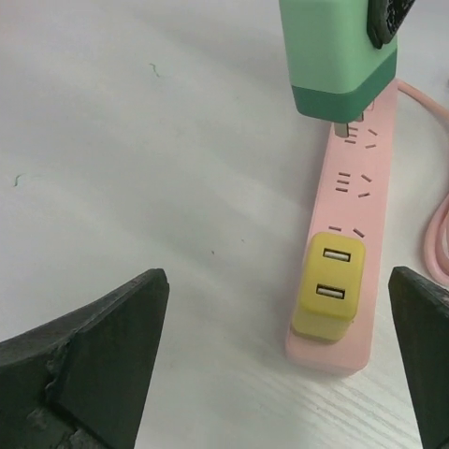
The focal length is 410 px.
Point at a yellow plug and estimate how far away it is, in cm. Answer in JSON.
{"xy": [325, 309], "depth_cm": 16.9}
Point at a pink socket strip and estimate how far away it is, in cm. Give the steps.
Position in the image: (351, 206)
Edges: (311, 220), (383, 229)
Apparent size = √((383 - 311)² + (229 - 220)²) = 73 px
Actual size ≈ 4.3 cm
Distance from the camera = focal length × actual size / apparent size = 410 × 4.3 / 73 = 24.2 cm
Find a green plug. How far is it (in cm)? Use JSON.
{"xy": [342, 70], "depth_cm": 12.9}
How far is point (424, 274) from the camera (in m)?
0.266
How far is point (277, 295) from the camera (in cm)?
24.5
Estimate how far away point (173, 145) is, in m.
0.290
